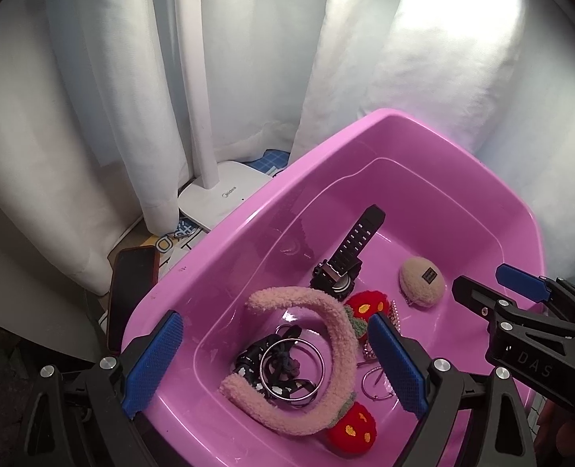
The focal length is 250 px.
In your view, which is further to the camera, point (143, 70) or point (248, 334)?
point (248, 334)

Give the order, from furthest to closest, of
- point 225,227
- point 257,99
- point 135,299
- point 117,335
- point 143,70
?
point 257,99 > point 135,299 > point 117,335 > point 143,70 > point 225,227

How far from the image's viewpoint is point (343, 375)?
0.740ft

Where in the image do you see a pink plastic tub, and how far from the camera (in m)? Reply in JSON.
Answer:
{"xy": [427, 138], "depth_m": 0.238}

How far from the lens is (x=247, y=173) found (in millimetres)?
396

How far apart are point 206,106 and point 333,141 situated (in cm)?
18.2

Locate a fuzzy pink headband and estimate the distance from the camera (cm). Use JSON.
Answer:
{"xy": [339, 338], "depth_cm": 24.6}

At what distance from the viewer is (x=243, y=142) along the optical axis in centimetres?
38.4

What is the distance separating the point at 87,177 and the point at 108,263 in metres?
0.131

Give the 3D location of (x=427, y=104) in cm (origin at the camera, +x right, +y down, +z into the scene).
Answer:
(16.0, -14.8, 21.7)

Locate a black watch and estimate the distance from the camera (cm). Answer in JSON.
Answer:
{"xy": [339, 266], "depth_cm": 25.0}

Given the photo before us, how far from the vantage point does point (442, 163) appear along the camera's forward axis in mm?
242

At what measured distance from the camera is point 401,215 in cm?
32.3

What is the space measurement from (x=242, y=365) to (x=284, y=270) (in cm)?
11.1

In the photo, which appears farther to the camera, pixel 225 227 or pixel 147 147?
pixel 147 147

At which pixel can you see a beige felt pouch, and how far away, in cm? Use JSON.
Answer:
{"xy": [420, 282], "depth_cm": 28.2}

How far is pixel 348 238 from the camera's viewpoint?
23.8cm

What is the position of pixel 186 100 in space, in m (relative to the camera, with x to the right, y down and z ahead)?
(-0.118, -0.163, 0.245)

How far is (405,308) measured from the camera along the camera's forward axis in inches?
11.69

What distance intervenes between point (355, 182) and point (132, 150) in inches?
9.85

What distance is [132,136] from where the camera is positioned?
19.7 centimetres

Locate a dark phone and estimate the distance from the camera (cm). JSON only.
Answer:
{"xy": [132, 294], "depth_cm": 27.8}
